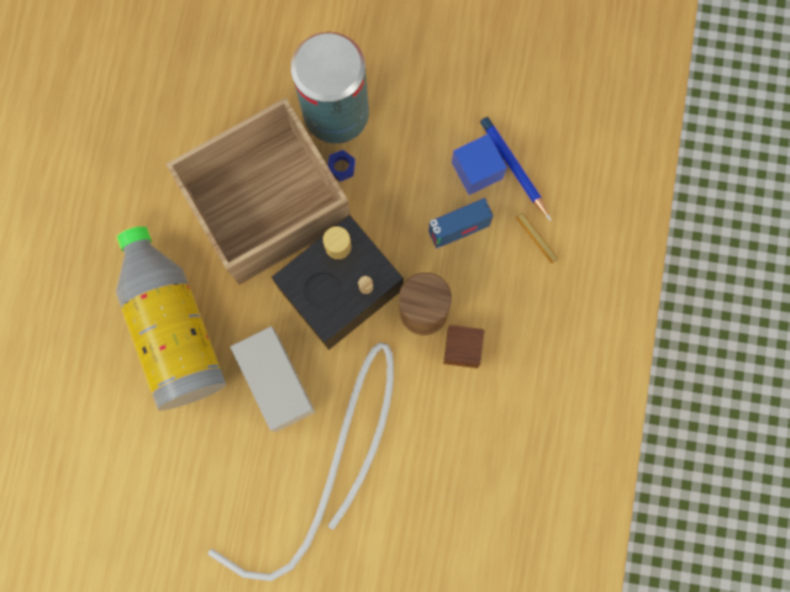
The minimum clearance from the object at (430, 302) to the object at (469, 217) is 3.9 cm.
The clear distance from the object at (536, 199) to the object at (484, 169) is 0.7 cm.
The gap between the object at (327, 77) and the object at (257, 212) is 0.9 cm.
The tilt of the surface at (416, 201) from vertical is 90 degrees.
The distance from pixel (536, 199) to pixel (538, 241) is 4.2 cm.
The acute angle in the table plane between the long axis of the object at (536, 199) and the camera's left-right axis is 59 degrees.
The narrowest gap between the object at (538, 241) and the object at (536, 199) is 1.4 cm.
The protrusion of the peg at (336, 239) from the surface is 2.8 cm.
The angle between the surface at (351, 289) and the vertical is 90 degrees.
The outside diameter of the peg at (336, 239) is 2.3 cm.
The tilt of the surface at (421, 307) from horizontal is 0 degrees.
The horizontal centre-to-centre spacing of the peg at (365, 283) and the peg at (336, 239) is 4.6 cm.
